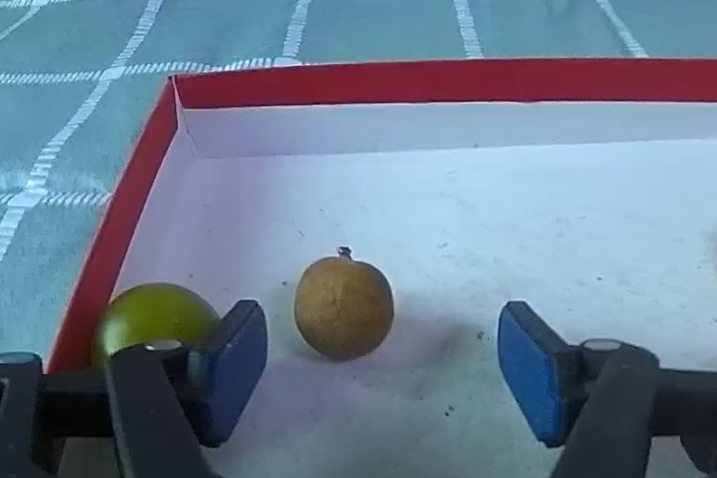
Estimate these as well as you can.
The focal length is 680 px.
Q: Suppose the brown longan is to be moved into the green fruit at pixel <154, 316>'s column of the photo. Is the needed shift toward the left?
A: yes
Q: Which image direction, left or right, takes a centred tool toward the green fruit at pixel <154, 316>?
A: left
